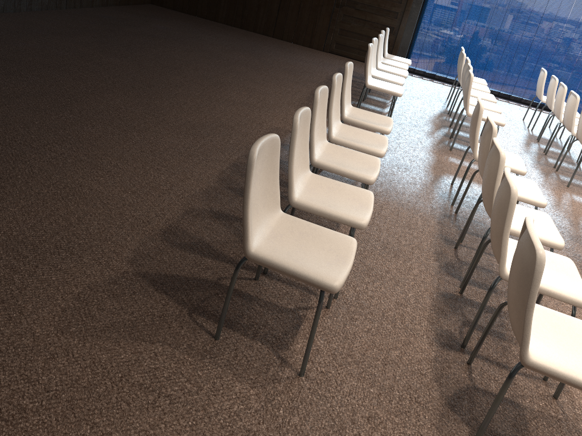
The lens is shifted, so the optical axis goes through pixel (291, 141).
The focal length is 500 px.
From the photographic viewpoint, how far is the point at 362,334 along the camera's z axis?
2509 millimetres

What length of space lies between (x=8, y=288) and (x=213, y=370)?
102cm

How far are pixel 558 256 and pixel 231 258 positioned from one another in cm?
181

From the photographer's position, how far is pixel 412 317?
2.72 meters

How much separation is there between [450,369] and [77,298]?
181cm

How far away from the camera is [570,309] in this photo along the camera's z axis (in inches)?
124

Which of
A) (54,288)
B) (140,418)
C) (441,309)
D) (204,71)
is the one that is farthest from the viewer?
(204,71)

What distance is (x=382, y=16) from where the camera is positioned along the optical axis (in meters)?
9.45

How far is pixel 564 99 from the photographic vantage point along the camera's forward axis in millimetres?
6354

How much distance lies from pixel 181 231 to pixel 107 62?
361 cm

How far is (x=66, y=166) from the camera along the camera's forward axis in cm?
340

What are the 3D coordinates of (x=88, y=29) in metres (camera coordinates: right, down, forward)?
(-2.92, -1.61, 7.21)

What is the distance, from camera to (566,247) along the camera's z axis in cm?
400

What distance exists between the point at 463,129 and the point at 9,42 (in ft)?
18.9

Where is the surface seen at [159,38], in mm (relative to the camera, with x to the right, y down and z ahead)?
(-2041, -1597, 7725)

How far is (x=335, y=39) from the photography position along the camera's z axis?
9.81m

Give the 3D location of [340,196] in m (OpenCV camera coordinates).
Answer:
(0.29, 0.32, 2.87)

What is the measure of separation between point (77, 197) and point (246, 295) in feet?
4.18

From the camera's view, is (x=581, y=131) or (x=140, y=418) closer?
(x=140, y=418)

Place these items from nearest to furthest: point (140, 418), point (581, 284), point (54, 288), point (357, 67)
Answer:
point (140, 418)
point (54, 288)
point (581, 284)
point (357, 67)

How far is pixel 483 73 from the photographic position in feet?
30.9

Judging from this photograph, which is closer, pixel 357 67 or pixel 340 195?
pixel 340 195

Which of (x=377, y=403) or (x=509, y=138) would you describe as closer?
(x=377, y=403)
